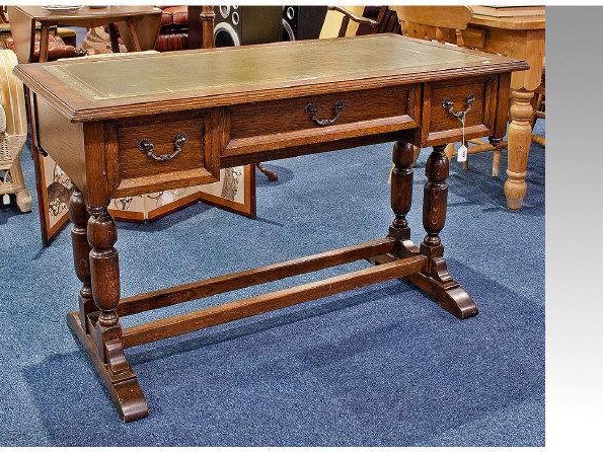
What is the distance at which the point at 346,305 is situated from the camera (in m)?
2.91

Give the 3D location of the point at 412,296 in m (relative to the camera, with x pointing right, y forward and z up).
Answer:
(0.42, 2.99, -0.26)

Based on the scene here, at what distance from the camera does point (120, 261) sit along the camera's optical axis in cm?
325

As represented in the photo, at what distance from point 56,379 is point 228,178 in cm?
155

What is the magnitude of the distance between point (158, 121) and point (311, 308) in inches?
44.3

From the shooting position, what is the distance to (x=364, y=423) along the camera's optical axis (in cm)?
224

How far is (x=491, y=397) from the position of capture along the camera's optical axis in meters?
2.37

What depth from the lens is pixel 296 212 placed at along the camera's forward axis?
380 centimetres

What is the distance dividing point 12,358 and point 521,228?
7.44 ft

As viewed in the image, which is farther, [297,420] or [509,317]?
[509,317]

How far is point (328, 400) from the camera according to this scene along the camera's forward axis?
235cm

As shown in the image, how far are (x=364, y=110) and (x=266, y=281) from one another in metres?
0.81

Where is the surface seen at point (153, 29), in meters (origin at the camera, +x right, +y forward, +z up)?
(-0.97, 5.14, 1.28)

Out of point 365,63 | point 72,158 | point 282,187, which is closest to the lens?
point 72,158

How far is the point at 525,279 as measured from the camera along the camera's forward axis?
312cm

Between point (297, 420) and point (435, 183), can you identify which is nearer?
point (297, 420)

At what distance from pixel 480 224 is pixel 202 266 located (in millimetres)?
1334

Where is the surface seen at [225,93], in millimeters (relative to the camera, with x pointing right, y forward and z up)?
(-197, 2045, 343)

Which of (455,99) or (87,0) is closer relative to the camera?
(455,99)

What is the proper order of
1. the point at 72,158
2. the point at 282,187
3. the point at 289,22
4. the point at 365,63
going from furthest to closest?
1. the point at 289,22
2. the point at 282,187
3. the point at 365,63
4. the point at 72,158

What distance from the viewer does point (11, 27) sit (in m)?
5.21

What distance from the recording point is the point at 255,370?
8.19ft

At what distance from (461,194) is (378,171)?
1.68 ft
